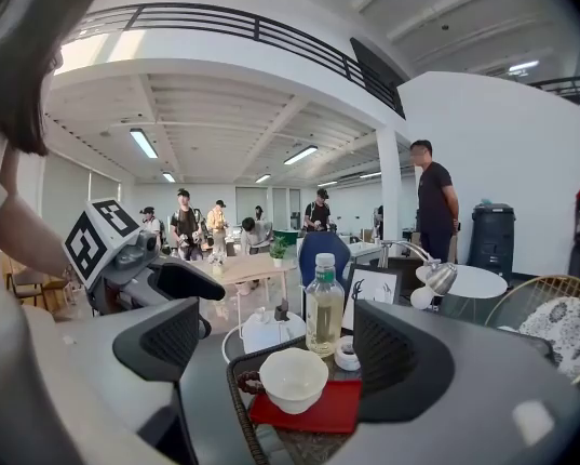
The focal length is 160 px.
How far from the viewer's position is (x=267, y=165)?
4659 mm

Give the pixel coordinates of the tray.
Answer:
[325,412]

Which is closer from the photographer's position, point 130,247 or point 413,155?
point 130,247

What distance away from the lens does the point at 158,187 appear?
4259 millimetres

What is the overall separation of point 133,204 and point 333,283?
6331 millimetres

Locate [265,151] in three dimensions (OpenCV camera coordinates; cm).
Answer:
(-59.6, -199.7, 373.4)

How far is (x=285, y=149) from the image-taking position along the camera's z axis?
12.108 feet

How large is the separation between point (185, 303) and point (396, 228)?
112.38 inches

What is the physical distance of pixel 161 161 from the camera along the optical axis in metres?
3.443

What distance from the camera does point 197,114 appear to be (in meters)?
1.954

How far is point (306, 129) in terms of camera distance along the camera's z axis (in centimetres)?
284.5

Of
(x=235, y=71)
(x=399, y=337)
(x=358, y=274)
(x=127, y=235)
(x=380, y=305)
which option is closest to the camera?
(x=399, y=337)

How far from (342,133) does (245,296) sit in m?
3.651

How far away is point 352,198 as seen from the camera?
5.688 metres

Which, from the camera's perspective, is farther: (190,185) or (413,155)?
(190,185)

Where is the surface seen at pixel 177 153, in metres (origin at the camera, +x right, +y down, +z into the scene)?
(-2.753, -1.950, 3.214)

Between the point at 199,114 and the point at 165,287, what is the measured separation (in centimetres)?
291.7

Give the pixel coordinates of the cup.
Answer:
[293, 377]

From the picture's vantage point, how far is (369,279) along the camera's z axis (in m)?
0.447
